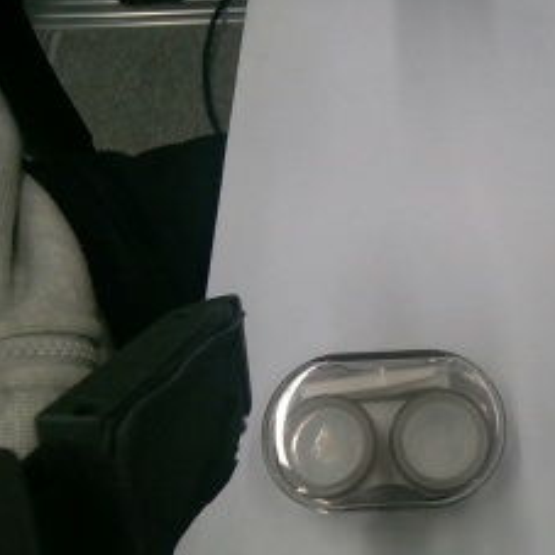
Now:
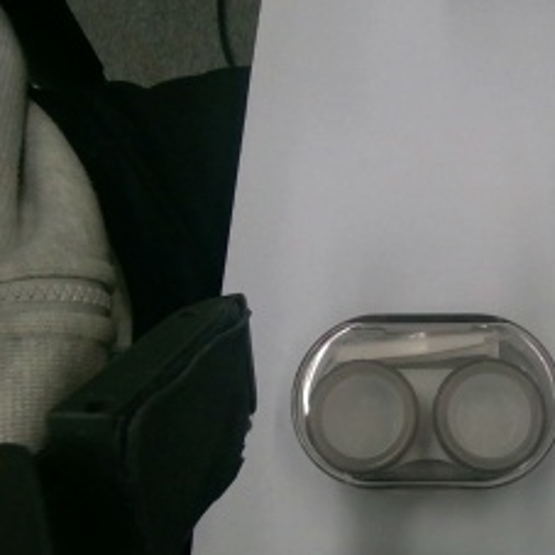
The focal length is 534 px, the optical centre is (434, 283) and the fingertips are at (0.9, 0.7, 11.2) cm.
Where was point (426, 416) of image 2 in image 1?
[384, 444]
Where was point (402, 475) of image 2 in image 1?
[362, 498]
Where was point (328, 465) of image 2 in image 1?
[296, 493]
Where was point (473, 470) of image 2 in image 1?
[426, 491]
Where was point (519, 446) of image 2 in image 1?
[467, 467]
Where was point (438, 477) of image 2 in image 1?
[395, 499]
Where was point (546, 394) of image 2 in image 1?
[490, 419]
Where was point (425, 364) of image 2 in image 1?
[382, 397]
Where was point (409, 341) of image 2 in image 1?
[368, 376]
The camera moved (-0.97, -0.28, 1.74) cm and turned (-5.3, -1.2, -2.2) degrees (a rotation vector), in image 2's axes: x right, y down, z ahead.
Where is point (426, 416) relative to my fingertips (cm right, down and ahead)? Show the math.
Same point in image 1: (384, 444)
Lens distortion: small
Corrected for the turn = (384, 444) rotated by (5.3, 1.2, 2.2) degrees = (391, 389)
Shift in x = 391 - 426 = -35 px
Pixels from centre = 391 - 434 = -43 px
Depth = (focal length * move right - pixels from centre * move ahead) / shift = (534 * (-0.97) - (-43) * 1.74) / (-35) = (-517.98 - (-74.82)) / (-35) = -443.16 / (-35) = 12.7 cm
Right of the camera = (x - centre x) * depth / focal length = (426 - 434) * 12.7 / 534 = -0.2 cm
Down from the camera = (y - centre y) * depth / focal length = (416 - 283) * 12.7 / 534 = 3.2 cm
From the fingertips = (right, down, depth) - fingertips = (-0.2, 3.2, 12.7) - (0.9, 0.7, 11.2) = (-1.1, 2.5, 1.5) cm
Between the fingers? no
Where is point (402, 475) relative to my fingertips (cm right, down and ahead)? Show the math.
Same point in image 1: (362, 498)
Lens distortion: small
Corrected for the turn = (362, 498) rotated by (5.3, 1.2, 2.2) degrees = (368, 439)
Shift in y = 439 - 475 = -36 px
Pixels from centre = 439 - 283 = 156 px
Depth = (focal length * move down - pixels from centre * move ahead) / shift = (534 * (-0.28) - 156 * 1.74) / (-36) = (-149.52 - 271.44) / (-36) = -420.96 / (-36) = 11.7 cm
Right of the camera = (x - centre x) * depth / focal length = (402 - 434) * 11.7 / 534 = -0.7 cm
Down from the camera = (y - centre y) * depth / focal length = (475 - 283) * 11.7 / 534 = 4.2 cm
From the fingertips = (right, down, depth) - fingertips = (-0.7, 4.2, 11.7) - (0.9, 0.7, 11.2) = (-1.6, 3.5, 0.5) cm
Between the fingers? no
